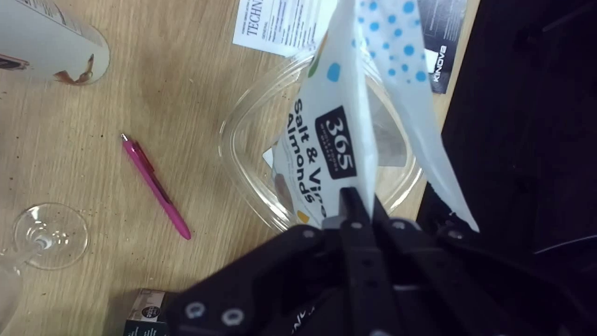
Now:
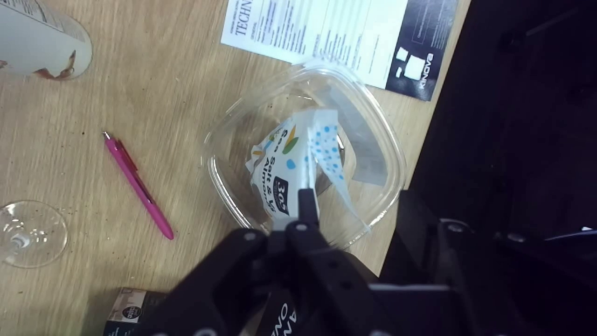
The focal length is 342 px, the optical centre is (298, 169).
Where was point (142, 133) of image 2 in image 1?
[158, 134]
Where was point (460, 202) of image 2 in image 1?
[481, 204]
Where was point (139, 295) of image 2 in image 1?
[158, 295]
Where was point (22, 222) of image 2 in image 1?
[44, 224]
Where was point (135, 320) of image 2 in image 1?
[154, 319]
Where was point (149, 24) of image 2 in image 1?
[163, 27]
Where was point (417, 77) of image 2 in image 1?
[430, 70]
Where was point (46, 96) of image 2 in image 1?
[67, 101]
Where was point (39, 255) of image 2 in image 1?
[61, 257]
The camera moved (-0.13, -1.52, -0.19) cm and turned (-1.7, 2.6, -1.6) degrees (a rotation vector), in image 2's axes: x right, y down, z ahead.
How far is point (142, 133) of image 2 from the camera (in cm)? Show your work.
Match in image 1: (158, 134)
Lens distortion: small
Corrected for the turn = (158, 134) rotated by (1.7, -2.6, 1.6) degrees = (140, 119)
Disparity in y = 119 - 133 = -14 px
Pixels from centre = 119 - 169 = -50 px
Depth = (focal length * move down - pixels from centre * move ahead) / disparity = (342 * (-1.52) - (-50) * (-0.19)) / (-14) = (-519.84 - 9.5) / (-14) = -529.34 / (-14) = 37.8 cm
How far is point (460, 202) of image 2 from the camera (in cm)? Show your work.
Match in image 1: (481, 204)
Lens distortion: small
Corrected for the turn = (481, 204) rotated by (1.7, -2.6, 1.6) degrees = (460, 198)
Disparity in y = 198 - 202 = -4 px, too small to triangulate
Depth ~ 142.2 cm
